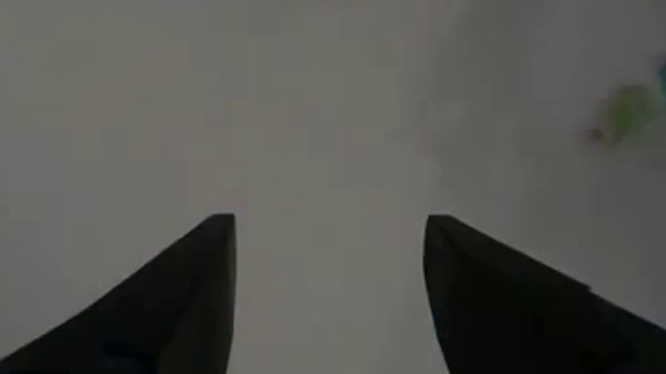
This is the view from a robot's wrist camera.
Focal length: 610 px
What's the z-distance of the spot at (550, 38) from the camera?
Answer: About 44.9 centimeters
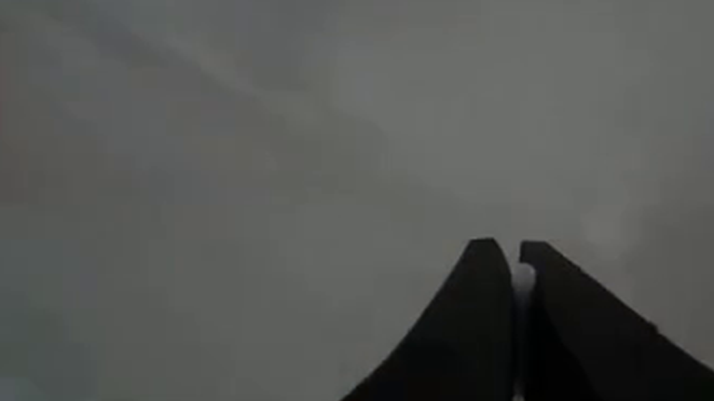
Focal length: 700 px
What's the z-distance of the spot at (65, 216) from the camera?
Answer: About 32.0 centimeters
